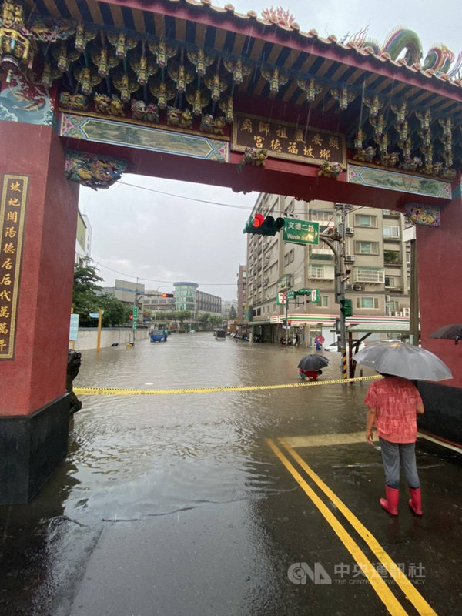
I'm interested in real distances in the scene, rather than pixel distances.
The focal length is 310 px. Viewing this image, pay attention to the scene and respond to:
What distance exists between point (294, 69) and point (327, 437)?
6075mm

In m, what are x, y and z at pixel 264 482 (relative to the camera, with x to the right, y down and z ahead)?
(0.43, 2.24, 3.93)

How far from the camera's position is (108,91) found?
4434 millimetres

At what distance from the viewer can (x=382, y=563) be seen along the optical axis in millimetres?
2557

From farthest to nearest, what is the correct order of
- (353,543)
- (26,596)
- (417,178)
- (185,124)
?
(417,178) > (185,124) > (353,543) > (26,596)

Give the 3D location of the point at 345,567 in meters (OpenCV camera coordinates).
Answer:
(0.93, 2.11, 2.49)

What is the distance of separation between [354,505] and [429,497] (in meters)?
0.98

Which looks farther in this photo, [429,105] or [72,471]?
[429,105]

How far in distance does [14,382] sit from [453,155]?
807 cm

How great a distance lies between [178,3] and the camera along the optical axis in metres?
3.65

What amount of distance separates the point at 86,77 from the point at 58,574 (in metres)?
5.51

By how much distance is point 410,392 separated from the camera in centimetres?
337

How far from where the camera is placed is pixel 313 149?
5.34 metres

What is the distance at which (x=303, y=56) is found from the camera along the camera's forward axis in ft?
14.0

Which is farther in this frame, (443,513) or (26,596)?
(443,513)

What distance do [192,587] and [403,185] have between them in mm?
6590

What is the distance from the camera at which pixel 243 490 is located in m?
3.70

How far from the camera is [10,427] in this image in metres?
3.38

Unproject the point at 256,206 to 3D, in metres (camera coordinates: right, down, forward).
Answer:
(5.43, -21.30, 64.38)

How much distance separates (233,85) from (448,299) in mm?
5441

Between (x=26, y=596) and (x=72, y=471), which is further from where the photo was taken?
(x=72, y=471)

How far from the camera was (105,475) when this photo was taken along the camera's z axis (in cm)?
405

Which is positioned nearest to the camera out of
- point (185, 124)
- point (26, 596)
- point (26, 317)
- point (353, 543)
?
point (26, 596)
